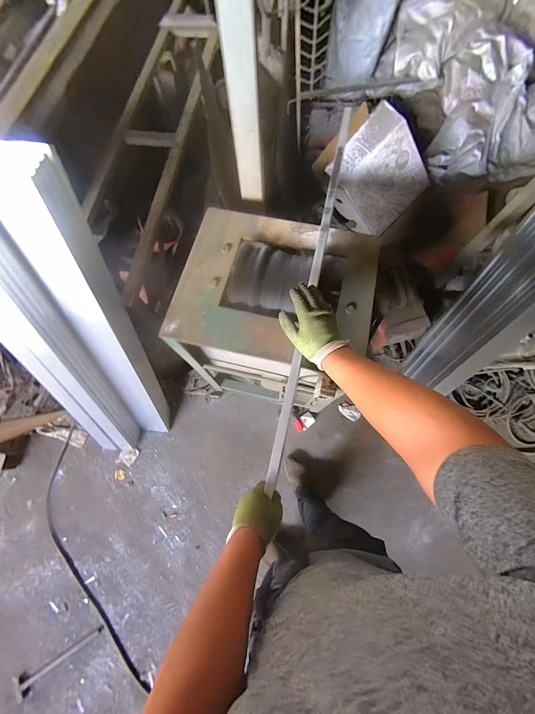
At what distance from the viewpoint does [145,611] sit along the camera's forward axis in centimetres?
110.7

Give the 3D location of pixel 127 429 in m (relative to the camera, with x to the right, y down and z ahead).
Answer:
(-0.677, 0.353, 1.245)

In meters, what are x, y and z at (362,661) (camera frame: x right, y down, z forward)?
(0.083, 0.266, 0.225)

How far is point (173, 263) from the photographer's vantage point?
1350 mm

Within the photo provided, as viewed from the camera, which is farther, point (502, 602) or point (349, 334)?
point (349, 334)

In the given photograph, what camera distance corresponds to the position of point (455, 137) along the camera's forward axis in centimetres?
132.4

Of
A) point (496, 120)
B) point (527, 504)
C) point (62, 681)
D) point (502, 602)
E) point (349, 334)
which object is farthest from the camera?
point (496, 120)

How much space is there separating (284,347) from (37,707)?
1711 millimetres

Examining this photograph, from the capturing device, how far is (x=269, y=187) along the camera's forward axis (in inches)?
62.32

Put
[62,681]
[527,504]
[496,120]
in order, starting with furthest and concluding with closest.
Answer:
[496,120] → [62,681] → [527,504]

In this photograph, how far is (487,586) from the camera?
0.202 meters

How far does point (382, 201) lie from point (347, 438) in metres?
1.219

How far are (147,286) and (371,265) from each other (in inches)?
41.37

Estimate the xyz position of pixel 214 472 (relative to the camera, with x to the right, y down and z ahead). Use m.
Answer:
(-0.262, 0.575, 1.282)

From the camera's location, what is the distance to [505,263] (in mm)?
847

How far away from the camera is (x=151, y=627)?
3.573 ft

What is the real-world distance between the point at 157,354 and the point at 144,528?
0.809m

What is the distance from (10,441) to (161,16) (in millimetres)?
2208

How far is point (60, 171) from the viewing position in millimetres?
595

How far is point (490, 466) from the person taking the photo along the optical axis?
0.251 meters

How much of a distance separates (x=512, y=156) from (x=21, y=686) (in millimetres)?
3232

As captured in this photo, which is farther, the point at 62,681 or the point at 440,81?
the point at 440,81
